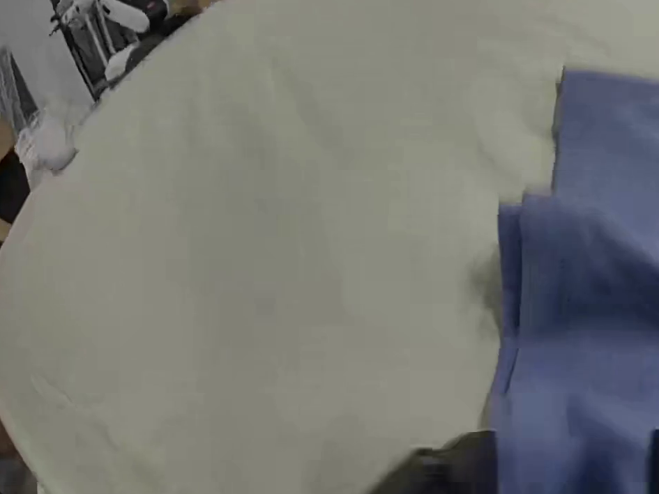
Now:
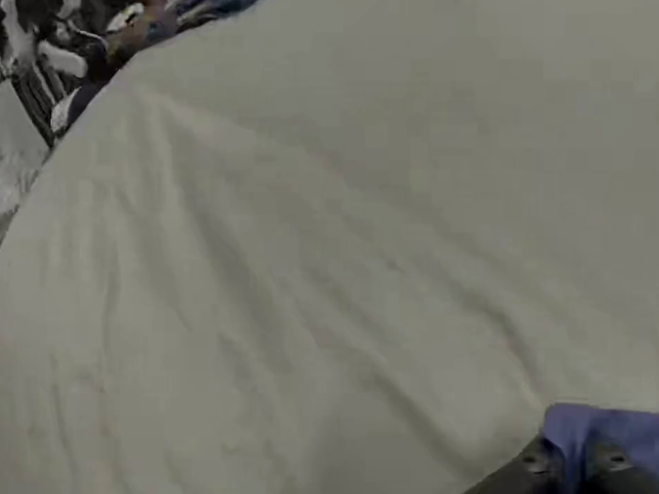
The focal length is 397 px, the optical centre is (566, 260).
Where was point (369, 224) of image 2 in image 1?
[487, 35]
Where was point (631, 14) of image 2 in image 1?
out of view
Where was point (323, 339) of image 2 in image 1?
[461, 66]
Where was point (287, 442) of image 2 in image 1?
[434, 96]
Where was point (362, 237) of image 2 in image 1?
[483, 38]
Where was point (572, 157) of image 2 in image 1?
[600, 25]
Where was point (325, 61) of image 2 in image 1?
out of view
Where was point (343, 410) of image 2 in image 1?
[471, 85]
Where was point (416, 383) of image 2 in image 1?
[514, 79]
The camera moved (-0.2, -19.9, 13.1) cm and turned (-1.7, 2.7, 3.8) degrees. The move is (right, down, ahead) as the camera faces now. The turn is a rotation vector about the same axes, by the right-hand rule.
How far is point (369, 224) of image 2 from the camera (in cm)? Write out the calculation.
Same point in image 1: (487, 35)
Lens distortion: too large to triangulate
Depth ≈ 19.4 cm
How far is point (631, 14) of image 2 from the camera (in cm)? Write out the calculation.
Same point in image 1: out of view, so can't triangulate
Depth ≈ 38.2 cm
